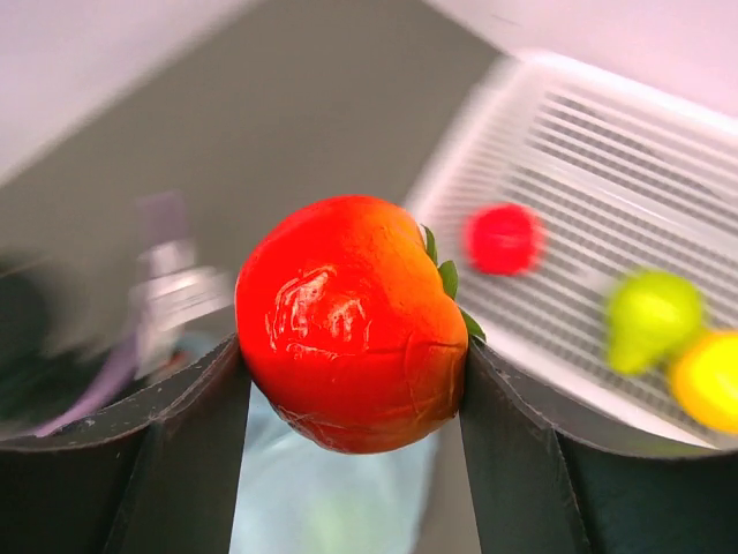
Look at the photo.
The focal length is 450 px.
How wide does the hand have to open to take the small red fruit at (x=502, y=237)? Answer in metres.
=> I'd say 0.068 m.
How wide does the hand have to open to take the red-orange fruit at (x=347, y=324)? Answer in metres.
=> I'd say 0.057 m.
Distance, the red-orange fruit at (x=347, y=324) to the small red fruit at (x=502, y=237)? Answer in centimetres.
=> It's about 31.3 cm.
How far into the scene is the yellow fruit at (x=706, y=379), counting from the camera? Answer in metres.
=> The depth is 0.340 m.
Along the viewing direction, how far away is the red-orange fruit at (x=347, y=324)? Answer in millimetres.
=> It's 107 mm away.
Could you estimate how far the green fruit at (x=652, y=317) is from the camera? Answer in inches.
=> That's 14.1 in.
